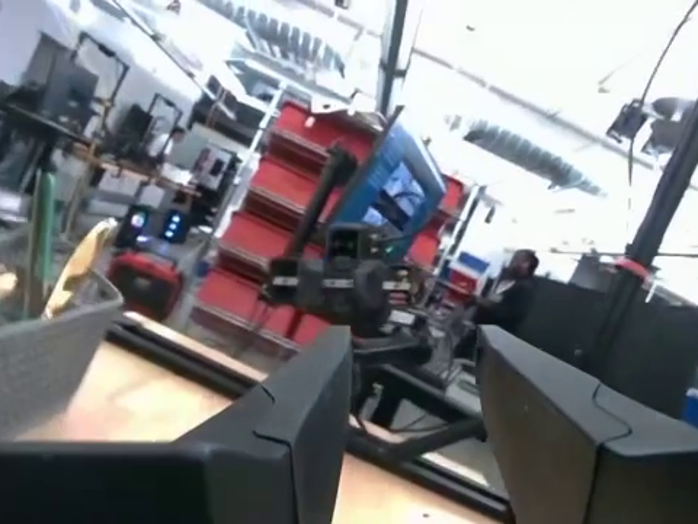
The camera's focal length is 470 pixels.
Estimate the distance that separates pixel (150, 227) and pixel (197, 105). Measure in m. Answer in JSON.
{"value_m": 1.53}
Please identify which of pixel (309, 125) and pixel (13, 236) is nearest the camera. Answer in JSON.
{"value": "pixel (13, 236)"}
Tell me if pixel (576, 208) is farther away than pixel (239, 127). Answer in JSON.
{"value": false}
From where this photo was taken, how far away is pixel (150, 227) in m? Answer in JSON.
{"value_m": 4.77}
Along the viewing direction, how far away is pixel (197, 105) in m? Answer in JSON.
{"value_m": 5.31}
